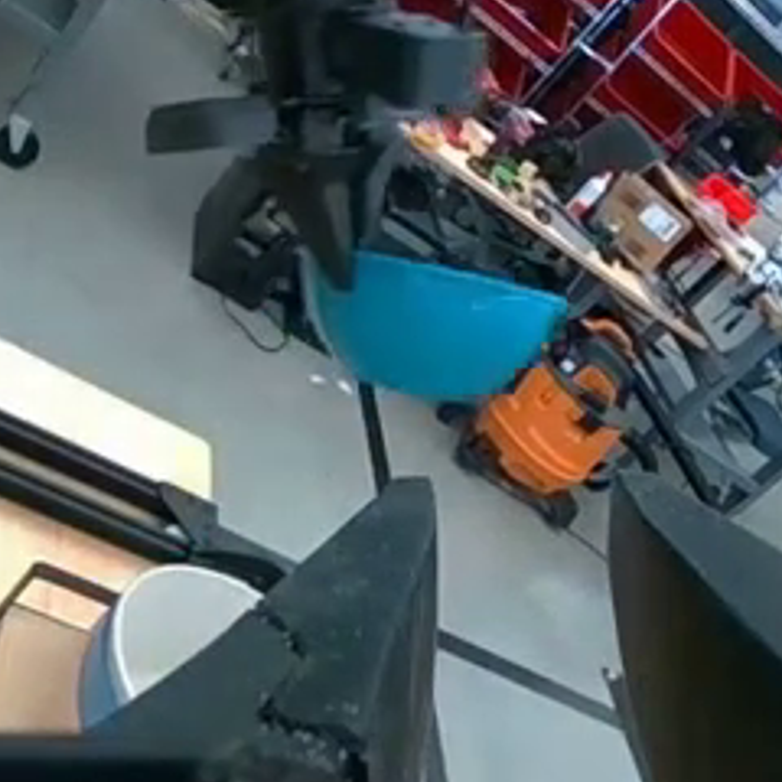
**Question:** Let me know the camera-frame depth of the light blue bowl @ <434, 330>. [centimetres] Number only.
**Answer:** 53.8

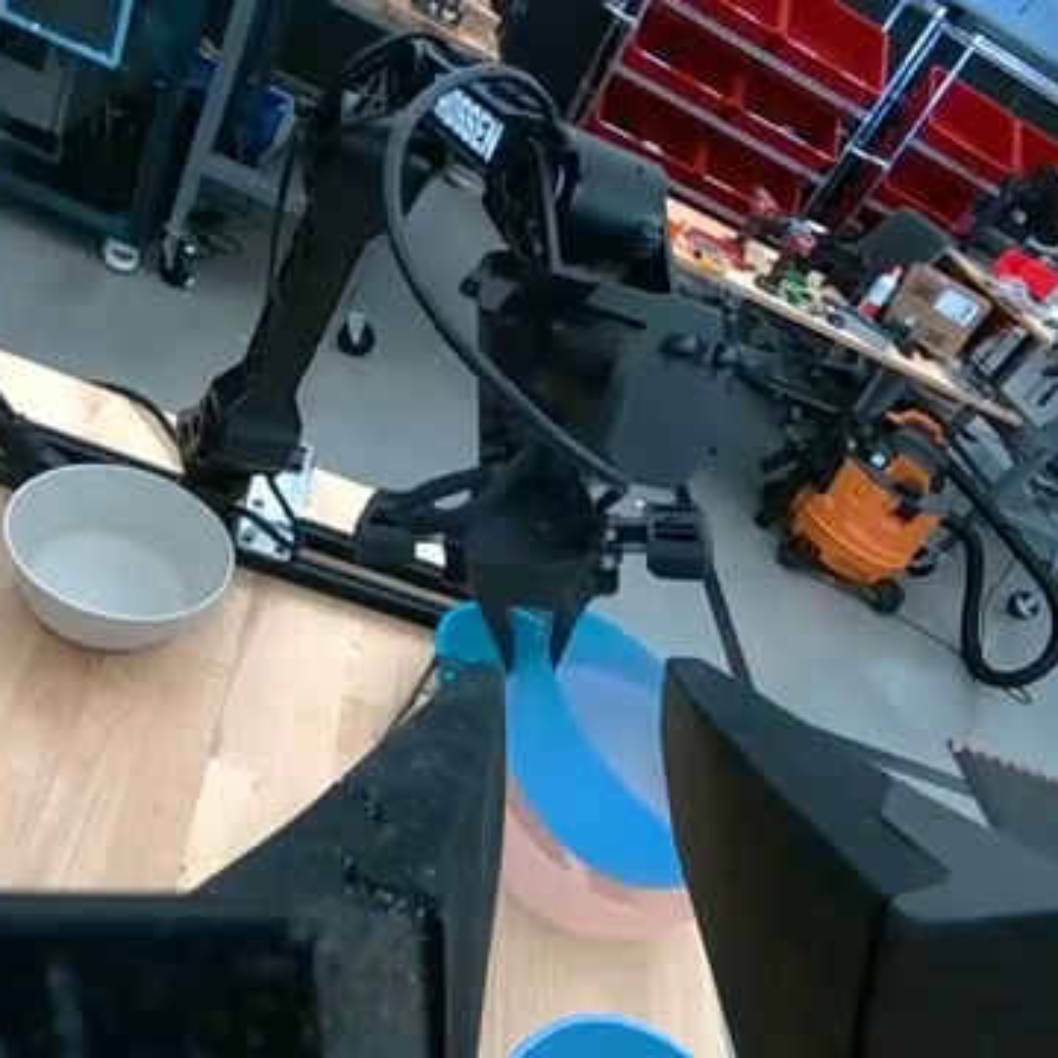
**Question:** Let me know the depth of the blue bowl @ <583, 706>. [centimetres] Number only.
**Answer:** 61.3

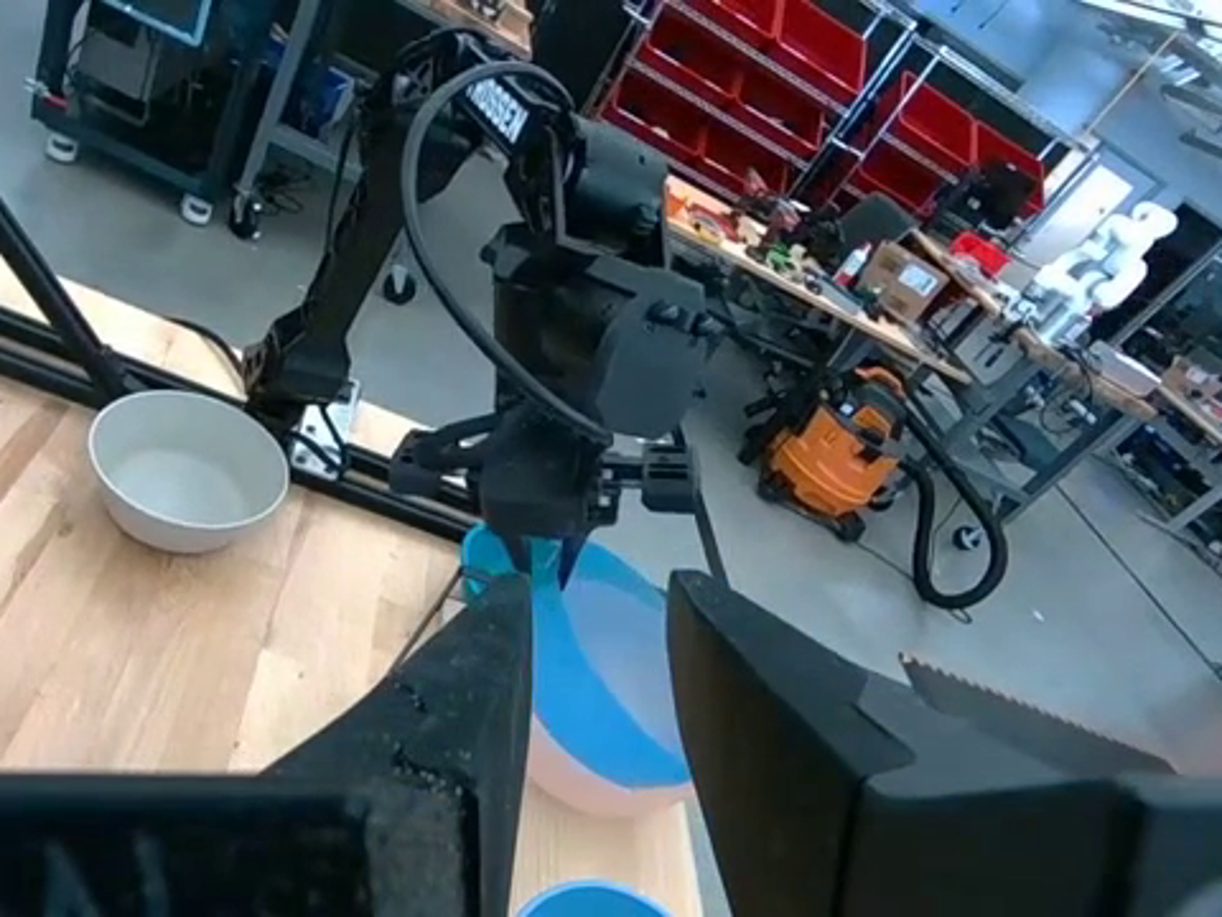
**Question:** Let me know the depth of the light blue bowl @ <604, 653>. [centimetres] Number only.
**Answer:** 61.7

